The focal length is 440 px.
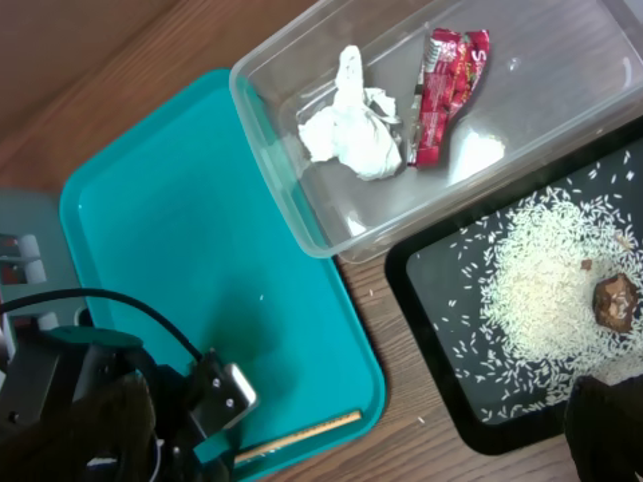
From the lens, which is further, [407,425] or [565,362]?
[407,425]

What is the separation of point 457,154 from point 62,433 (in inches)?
14.63

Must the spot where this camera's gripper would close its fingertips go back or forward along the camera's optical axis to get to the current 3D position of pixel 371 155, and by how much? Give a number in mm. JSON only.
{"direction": "forward", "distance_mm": 288}

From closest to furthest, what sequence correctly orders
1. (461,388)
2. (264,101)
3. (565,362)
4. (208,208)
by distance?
1. (565,362)
2. (461,388)
3. (264,101)
4. (208,208)

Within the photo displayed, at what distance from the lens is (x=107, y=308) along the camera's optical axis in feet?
1.785

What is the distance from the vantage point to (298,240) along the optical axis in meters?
0.333

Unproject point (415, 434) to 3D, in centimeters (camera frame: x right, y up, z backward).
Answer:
(8.7, -17.7, -39.2)

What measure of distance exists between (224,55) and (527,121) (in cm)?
33.7

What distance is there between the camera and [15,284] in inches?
19.16

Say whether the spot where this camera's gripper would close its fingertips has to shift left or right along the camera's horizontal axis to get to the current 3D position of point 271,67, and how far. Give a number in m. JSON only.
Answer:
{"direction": "left", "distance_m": 0.050}

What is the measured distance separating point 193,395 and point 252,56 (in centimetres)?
28.3

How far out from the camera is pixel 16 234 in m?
0.511

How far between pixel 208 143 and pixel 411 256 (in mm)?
265

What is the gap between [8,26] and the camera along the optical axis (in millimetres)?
492

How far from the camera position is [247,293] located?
46.9 centimetres

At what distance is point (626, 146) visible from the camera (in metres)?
0.331

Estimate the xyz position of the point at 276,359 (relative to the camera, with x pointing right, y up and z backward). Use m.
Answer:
(-0.045, -0.121, -0.451)

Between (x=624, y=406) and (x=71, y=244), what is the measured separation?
1.978 feet

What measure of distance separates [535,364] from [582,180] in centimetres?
16.0

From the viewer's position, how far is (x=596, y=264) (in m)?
0.335

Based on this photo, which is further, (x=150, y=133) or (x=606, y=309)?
(x=150, y=133)

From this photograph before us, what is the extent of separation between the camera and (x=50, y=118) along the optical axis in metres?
0.610

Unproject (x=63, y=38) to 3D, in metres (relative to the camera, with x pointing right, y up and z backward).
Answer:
(-0.300, 0.237, -0.529)

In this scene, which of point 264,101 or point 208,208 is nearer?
point 264,101

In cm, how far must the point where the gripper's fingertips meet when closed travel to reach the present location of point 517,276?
31.0

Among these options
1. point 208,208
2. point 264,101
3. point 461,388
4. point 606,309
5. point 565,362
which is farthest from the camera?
point 208,208

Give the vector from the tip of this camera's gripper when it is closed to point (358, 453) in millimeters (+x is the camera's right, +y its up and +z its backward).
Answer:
(28, -169, -319)
